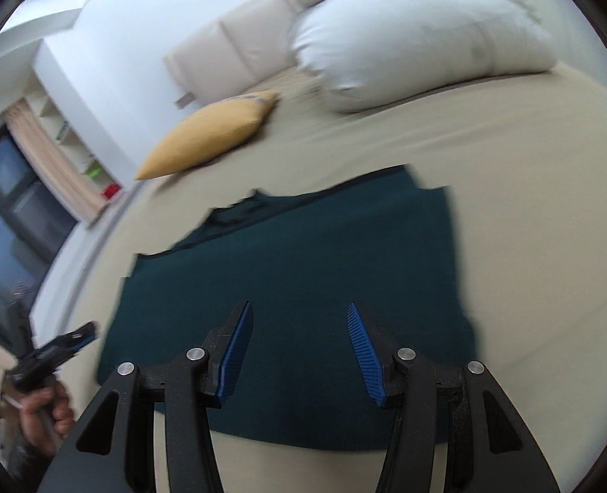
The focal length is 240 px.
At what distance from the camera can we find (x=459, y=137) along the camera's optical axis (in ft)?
0.735

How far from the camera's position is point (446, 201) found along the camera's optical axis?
0.184 meters

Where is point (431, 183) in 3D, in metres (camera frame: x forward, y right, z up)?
(0.204, 0.120, 0.059)

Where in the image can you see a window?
(28,180)

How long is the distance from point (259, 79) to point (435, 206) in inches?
61.97

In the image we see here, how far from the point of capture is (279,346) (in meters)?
0.167

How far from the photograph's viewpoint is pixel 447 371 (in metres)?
0.065

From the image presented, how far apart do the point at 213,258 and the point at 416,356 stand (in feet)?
0.834

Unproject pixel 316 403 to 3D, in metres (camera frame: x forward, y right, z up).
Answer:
(0.130, 0.009, -0.097)

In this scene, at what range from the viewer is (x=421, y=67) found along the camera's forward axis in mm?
241

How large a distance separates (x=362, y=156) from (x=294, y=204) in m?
0.104

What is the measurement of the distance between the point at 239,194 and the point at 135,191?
1.739 metres

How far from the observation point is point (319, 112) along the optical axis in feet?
1.550

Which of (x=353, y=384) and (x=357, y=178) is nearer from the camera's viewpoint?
(x=353, y=384)

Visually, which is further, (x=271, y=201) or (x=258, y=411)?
(x=271, y=201)

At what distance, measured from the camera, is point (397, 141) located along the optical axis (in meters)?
0.270

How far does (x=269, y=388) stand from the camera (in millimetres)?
149

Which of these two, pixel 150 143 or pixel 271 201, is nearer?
pixel 271 201
